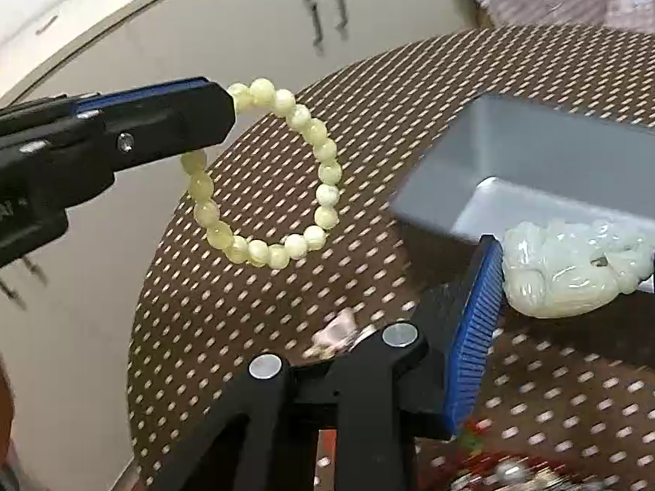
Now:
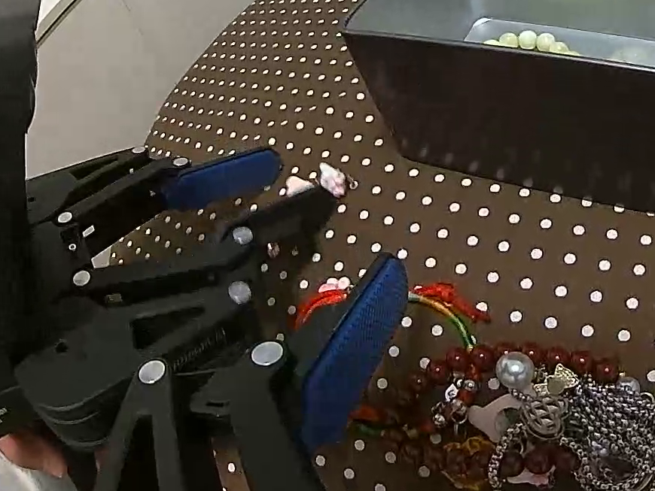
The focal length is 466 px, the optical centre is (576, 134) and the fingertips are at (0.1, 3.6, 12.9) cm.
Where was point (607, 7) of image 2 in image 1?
[594, 183]
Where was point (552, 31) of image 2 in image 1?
[544, 208]
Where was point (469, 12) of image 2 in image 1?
[477, 172]
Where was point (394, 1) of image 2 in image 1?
[423, 177]
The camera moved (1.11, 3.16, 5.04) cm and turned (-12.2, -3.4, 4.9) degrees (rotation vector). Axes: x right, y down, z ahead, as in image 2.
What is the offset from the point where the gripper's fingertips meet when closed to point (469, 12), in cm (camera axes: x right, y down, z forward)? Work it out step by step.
Same point in image 1: (477, 172)
Lens distortion: too large to triangulate
Depth ≈ 22.4 cm
Right of the camera ≈ -5.4 cm
Down from the camera ≈ -6.1 cm
From the fingertips = (right, down, depth) − fingertips = (-5.4, -6.1, 22.4) − (0.1, 3.6, 12.9) = (-5.5, -9.7, 9.5) cm
Between the fingers? no
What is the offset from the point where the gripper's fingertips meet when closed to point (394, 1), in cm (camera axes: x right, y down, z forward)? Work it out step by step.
Same point in image 1: (423, 177)
Lens distortion: too large to triangulate
Depth ≈ 16.1 cm
Right of the camera ≈ -6.9 cm
Down from the camera ≈ -5.0 cm
From the fingertips = (right, down, depth) − fingertips = (-6.9, -5.0, 16.1) − (0.1, 3.6, 12.9) = (-7.0, -8.6, 3.2) cm
Between the fingers? no
